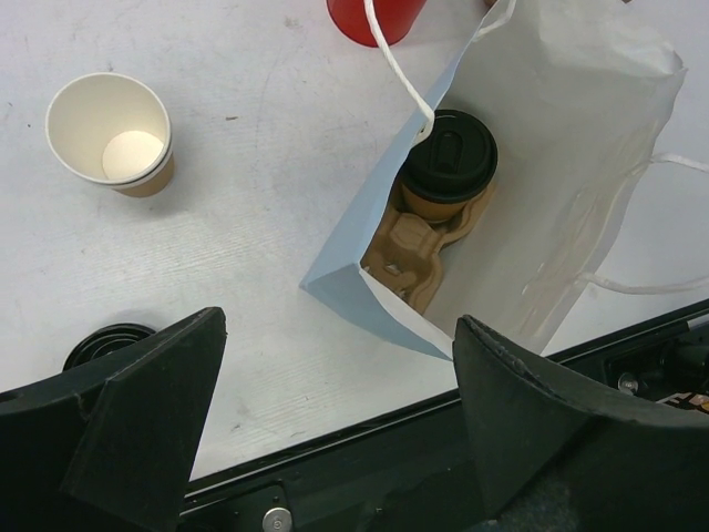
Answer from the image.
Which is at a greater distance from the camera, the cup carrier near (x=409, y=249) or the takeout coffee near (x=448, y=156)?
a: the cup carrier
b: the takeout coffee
a
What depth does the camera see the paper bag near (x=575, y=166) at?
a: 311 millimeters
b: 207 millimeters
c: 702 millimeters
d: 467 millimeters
a
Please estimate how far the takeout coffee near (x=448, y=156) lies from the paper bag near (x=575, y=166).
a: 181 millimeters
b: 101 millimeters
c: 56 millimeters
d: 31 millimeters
b
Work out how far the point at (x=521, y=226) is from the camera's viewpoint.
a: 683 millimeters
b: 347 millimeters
b
